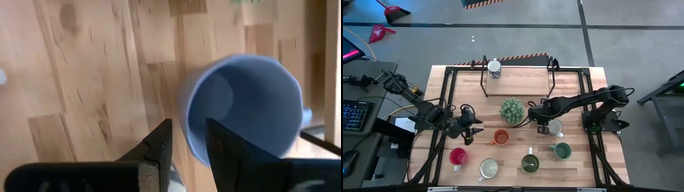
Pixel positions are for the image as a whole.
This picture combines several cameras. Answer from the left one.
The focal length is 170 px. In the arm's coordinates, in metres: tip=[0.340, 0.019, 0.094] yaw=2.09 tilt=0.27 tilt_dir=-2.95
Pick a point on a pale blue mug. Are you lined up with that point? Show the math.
Pale blue mug: pixel (245, 107)
Where the gripper would land: (174, 102)
Error right in the picture ≈ 0.073 m
Error up in the picture ≈ -0.001 m
Picture right, in the arm's axes = (cos(yaw), sin(yaw)) = (cos(2.09), sin(2.09)) = (-0.496, 0.868)
Picture up, in the arm's axes = (-sin(yaw), cos(yaw)) = (-0.868, -0.496)
Move = error right × picture right + error up × picture up = 0.073 × (-0.496, 0.868) + (-0.001) × (-0.868, -0.496) = (-0.035, 0.064) m
New position = tip + move = (0.340, 0.019) + (-0.035, 0.064) = (0.305, 0.083) m
Length of the move = √((-0.035)² + 0.064²) = 0.073 m
Lined up (within 0.02 m)? 0.073 ≥ 0.02, so no
